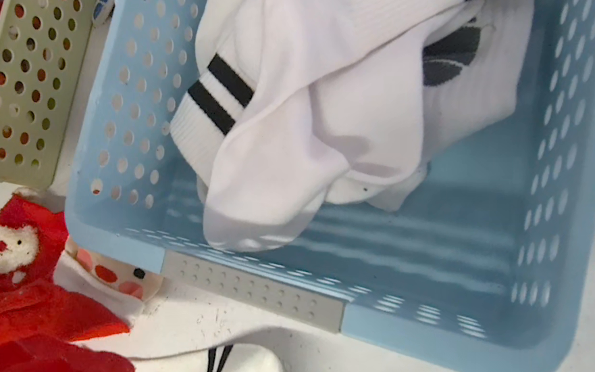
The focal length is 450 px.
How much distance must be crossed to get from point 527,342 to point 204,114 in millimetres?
177

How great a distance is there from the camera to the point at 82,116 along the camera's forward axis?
330 millimetres

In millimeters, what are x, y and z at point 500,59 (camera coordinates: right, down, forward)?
(84, -51, 222)

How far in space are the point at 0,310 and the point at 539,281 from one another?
0.875 feet

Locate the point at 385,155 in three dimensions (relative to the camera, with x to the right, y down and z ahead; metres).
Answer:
(0.035, -0.012, 0.209)

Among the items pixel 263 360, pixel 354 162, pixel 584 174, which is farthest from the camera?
pixel 263 360

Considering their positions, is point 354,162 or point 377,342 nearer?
point 377,342

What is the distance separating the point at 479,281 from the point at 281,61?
0.445ft

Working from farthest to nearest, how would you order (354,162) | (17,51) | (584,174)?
(17,51) → (354,162) → (584,174)

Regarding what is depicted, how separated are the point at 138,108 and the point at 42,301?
12.5cm

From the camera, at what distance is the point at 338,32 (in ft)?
0.719

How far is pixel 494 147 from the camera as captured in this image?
0.818ft

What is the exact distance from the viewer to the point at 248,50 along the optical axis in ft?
0.770

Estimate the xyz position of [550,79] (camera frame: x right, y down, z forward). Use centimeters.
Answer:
(10.9, -4.5, 23.4)

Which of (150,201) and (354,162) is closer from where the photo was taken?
(354,162)

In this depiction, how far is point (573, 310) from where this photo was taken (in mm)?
157

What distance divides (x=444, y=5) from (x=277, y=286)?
139 mm

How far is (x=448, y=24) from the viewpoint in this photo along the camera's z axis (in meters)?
0.225

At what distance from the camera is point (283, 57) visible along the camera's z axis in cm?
21.3

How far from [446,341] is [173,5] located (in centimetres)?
21.9

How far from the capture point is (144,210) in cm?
26.7

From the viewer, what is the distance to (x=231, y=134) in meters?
0.221

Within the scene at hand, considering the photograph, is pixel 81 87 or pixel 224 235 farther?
pixel 81 87
